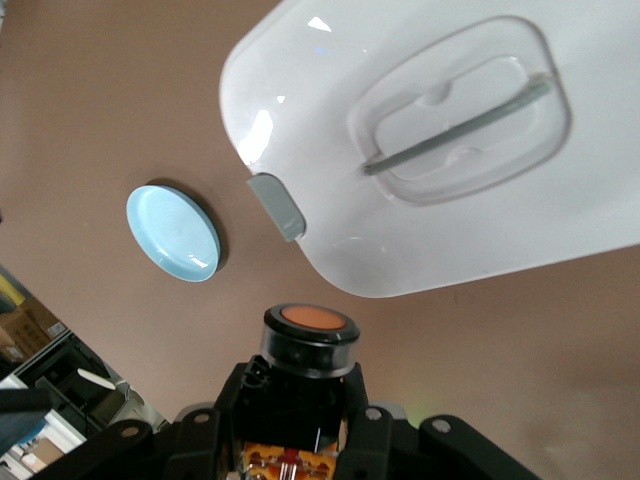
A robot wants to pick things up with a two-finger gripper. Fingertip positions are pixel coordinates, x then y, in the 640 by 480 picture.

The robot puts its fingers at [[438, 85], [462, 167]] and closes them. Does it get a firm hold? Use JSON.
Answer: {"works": true}

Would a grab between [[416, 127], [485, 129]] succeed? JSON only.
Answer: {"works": false, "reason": "finger_hits_object"}

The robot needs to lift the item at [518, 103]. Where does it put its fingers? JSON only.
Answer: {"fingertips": [[435, 107], [451, 151]]}

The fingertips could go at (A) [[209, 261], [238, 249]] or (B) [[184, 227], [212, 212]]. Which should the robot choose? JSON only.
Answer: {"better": "B", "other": "finger_hits_object"}

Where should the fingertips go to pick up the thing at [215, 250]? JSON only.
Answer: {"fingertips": [[186, 234], [229, 244]]}

